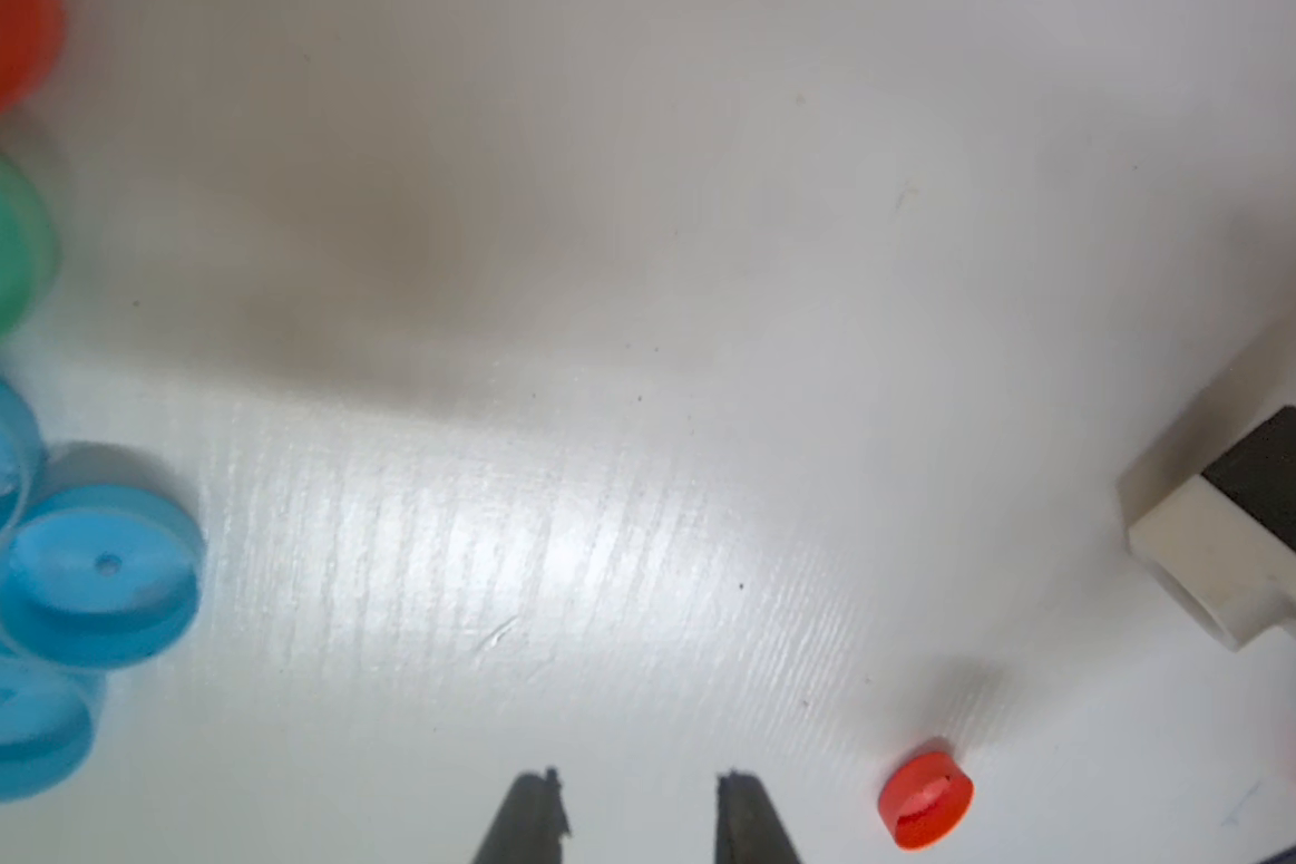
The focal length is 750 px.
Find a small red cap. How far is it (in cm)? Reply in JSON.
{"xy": [927, 795], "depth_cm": 20.9}
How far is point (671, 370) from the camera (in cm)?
13.2
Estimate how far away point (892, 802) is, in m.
0.203
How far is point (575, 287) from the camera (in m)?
0.120
